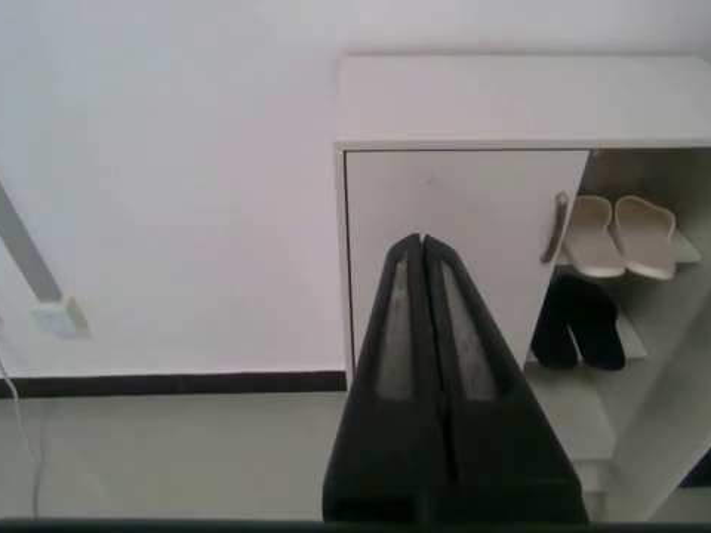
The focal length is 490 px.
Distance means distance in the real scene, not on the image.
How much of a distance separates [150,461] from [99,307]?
337mm

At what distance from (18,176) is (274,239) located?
403 millimetres

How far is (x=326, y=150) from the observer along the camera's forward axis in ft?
2.449

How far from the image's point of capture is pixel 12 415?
109.8cm

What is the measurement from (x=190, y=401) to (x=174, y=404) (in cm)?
3.6

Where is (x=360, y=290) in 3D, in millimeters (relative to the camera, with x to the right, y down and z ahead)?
(6, 28, 552)

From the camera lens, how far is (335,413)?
3.526 ft

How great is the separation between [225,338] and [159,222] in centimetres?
29.5

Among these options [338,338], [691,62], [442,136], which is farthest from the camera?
[338,338]

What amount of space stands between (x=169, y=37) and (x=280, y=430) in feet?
2.535

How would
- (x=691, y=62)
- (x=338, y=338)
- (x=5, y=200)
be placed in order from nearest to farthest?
(x=691, y=62), (x=5, y=200), (x=338, y=338)

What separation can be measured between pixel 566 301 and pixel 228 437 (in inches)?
29.25

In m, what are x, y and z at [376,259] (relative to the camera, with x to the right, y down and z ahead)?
(0.023, -0.007, 0.521)

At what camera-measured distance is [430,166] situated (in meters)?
0.459

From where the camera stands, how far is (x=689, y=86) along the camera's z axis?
0.559 m

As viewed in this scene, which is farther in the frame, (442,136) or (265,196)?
(265,196)

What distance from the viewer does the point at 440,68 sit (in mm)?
604

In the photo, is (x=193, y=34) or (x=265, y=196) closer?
(x=193, y=34)

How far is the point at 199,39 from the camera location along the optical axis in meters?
0.654

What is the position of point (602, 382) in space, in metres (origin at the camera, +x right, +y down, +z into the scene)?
(0.480, 0.227, 0.913)

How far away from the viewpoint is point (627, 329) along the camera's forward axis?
809 mm

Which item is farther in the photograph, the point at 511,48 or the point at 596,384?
the point at 596,384

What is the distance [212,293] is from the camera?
93.8cm
